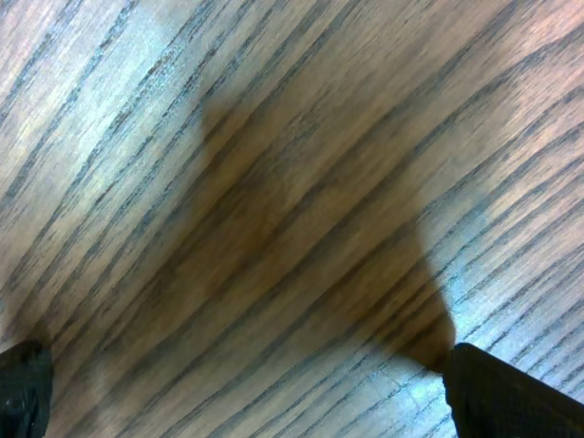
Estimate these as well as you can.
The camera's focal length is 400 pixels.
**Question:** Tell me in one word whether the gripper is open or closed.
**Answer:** Open

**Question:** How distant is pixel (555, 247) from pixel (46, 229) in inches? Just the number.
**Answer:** 4.5

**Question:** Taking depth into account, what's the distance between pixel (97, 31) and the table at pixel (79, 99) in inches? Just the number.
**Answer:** 0.5

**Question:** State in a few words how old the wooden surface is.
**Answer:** Can't tell from the photo

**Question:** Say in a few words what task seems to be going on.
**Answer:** No clear task; gripper over bare wood

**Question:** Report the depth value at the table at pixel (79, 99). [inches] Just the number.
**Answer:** 3.0

